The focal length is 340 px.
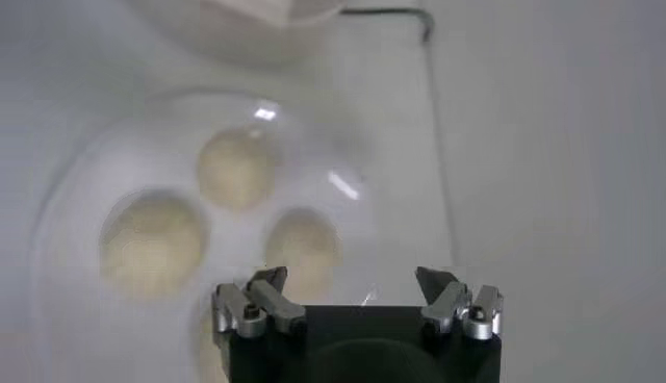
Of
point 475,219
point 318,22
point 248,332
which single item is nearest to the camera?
point 248,332

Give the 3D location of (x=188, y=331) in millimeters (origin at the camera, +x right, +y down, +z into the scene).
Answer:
(-133, 124, 304)

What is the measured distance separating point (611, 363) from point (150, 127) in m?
0.501

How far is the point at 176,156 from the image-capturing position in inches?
12.63

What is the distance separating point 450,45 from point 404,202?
0.258 metres

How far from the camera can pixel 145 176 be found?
309 mm

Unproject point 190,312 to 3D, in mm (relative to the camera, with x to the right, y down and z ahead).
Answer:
(-132, 109, 307)

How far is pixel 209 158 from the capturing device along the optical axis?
1.096ft

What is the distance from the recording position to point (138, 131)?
0.312 meters

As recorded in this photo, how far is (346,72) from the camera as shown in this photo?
0.420 metres

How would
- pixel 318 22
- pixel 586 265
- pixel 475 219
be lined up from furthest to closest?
pixel 475 219
pixel 318 22
pixel 586 265

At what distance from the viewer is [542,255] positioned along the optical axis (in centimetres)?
40.8

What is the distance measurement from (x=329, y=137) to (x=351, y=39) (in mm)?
144

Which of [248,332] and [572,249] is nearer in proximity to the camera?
[248,332]

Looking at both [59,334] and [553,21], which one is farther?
[553,21]

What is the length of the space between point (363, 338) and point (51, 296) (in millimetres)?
278

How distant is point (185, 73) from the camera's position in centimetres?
34.5

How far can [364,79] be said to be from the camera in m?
0.430

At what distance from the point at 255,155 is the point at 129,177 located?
116 millimetres

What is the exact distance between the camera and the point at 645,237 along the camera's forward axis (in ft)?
1.040

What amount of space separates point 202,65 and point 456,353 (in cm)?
34.8

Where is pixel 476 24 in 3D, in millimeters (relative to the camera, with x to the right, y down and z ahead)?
(218, -264, 531)

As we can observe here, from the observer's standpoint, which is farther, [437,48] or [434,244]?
[437,48]
